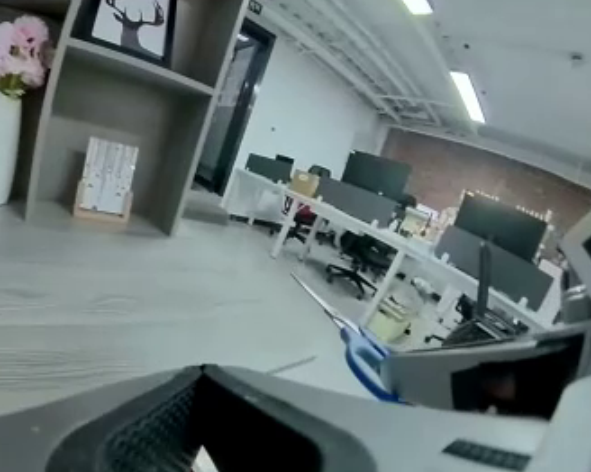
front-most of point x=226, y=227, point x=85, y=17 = point x=85, y=17
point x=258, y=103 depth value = 3.57 m
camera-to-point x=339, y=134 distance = 4.89 m
